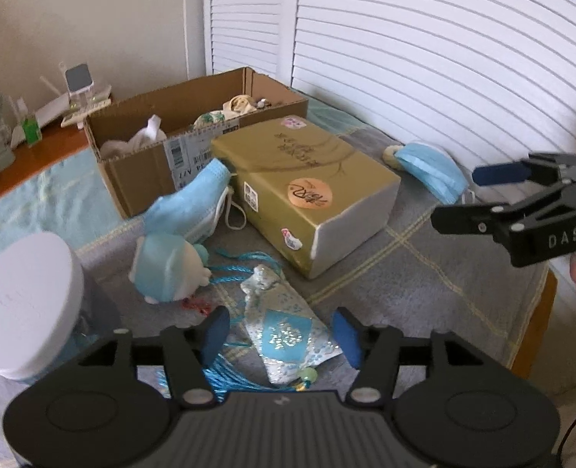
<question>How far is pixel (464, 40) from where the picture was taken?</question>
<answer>23.1 centimetres</answer>
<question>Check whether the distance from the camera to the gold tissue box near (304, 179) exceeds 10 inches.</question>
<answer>no</answer>
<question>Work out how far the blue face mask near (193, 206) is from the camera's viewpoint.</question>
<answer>20.2 centimetres</answer>
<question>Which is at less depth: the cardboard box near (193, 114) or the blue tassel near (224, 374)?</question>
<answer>the blue tassel</answer>
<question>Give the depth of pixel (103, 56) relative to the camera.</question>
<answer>60.1 centimetres</answer>
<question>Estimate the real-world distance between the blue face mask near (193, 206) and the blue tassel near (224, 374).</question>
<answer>12.0 centimetres</answer>
